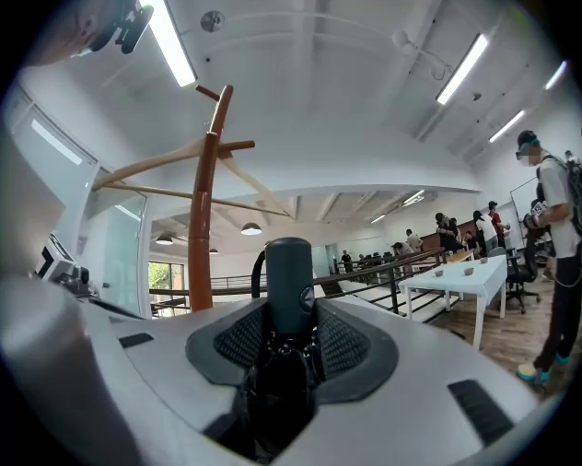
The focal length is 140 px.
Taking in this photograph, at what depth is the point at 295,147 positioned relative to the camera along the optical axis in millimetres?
1980

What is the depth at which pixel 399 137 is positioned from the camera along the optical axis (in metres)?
2.15

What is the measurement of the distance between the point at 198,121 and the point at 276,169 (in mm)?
1758

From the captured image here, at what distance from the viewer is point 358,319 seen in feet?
0.23

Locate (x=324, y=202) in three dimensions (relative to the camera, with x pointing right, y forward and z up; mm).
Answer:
(1331, 5357, 1223)

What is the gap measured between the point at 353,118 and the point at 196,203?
10.415 ft

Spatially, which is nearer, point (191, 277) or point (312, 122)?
point (191, 277)

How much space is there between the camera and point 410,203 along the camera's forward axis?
4229 mm

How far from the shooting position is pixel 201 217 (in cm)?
20.0

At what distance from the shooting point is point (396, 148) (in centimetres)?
207.6

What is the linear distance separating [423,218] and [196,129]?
683.5 cm

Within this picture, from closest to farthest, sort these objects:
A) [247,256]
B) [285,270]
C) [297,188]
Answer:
1. [285,270]
2. [297,188]
3. [247,256]

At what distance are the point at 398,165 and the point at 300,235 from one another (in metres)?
5.02

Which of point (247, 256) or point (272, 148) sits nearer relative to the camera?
point (272, 148)

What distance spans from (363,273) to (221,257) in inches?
238.46

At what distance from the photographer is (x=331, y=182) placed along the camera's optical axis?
1.84 metres

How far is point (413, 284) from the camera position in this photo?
3.979 feet

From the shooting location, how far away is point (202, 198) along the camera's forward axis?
0.21 m

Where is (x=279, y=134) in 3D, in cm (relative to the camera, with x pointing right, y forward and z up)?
(-19.6, 203.5, 163.4)

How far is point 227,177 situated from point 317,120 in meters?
1.91

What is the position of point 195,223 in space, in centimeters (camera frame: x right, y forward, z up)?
(-15.0, 19.6, 1.5)

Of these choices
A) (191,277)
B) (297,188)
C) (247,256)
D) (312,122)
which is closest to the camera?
(191,277)

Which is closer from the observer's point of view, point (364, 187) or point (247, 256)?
point (364, 187)
